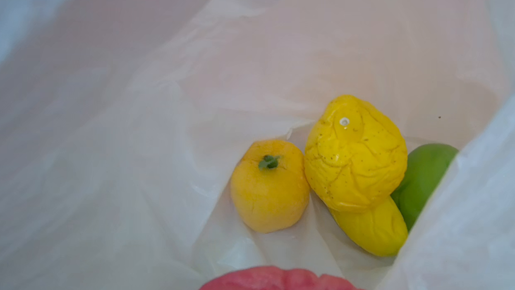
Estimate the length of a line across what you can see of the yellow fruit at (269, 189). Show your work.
True span: about 6.7 cm
Edge pixels: (260, 141), (278, 229)
Span in the image = sqrt((278 - 260)^2 + (229 - 141)^2) = 90 px
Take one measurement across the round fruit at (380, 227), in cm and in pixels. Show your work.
True span: about 4.2 cm
Edge pixels: (348, 235), (404, 223)
Span in the image = sqrt((404 - 348)^2 + (235 - 223)^2) = 57 px
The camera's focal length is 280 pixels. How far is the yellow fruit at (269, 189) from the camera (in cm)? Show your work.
Depth = focal length * true span / span in the image = 280 * 6.7 / 90 = 20.8 cm
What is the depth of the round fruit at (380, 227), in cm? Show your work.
Depth = focal length * true span / span in the image = 280 * 4.2 / 57 = 20.6 cm
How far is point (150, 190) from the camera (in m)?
0.241
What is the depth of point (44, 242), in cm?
20.0
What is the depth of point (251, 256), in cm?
21.6
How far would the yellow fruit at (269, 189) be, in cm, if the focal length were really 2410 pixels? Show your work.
Depth = focal length * true span / span in the image = 2410 * 6.7 / 90 = 179.4 cm
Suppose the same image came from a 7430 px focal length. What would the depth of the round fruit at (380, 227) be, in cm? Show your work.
Depth = focal length * true span / span in the image = 7430 * 4.2 / 57 = 547.5 cm
